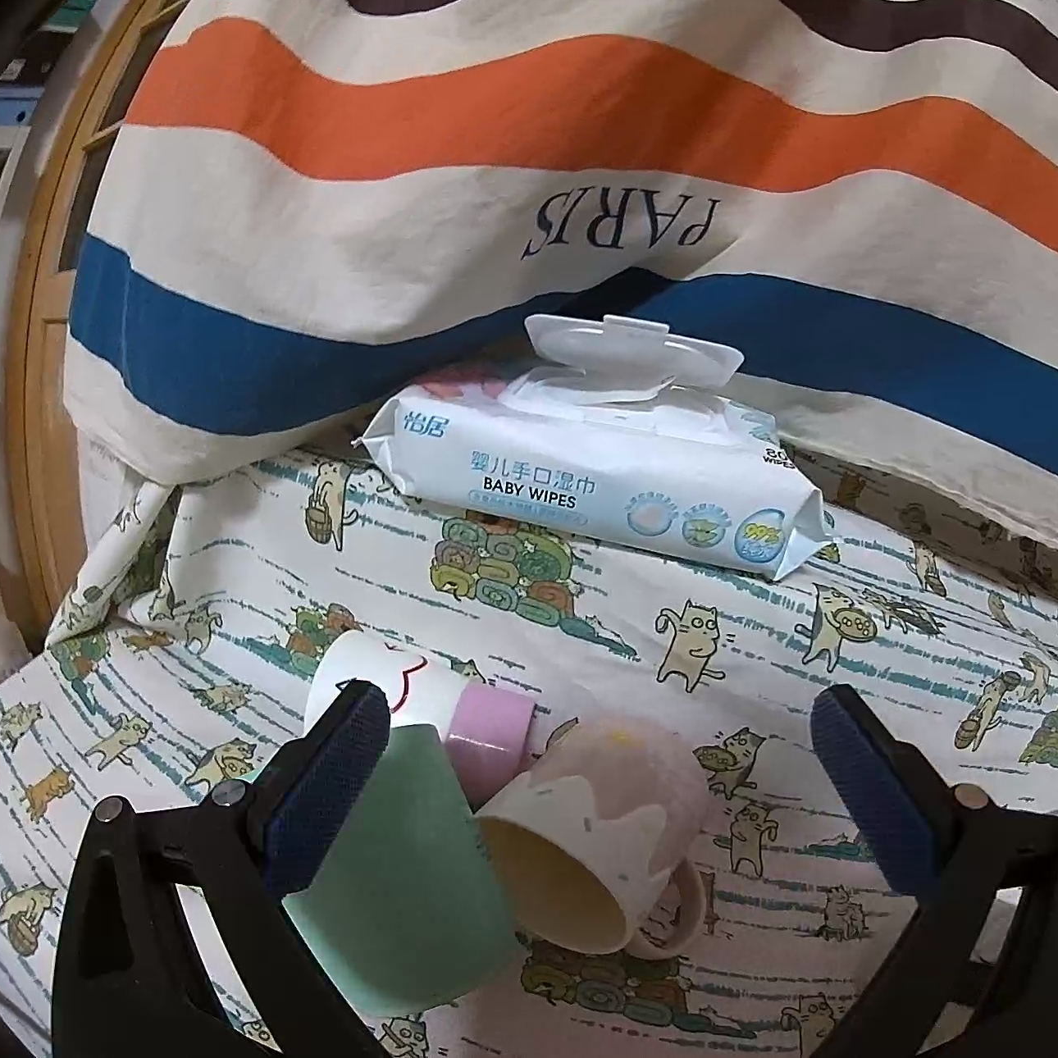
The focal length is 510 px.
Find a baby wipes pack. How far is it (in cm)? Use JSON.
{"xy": [615, 441], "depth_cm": 20.9}
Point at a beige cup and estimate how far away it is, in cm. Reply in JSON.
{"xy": [588, 837], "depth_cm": 15.5}
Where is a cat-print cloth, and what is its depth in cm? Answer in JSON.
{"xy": [246, 571], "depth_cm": 27.4}
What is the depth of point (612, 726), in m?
0.22
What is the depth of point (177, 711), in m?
0.21
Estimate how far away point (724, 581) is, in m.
0.23
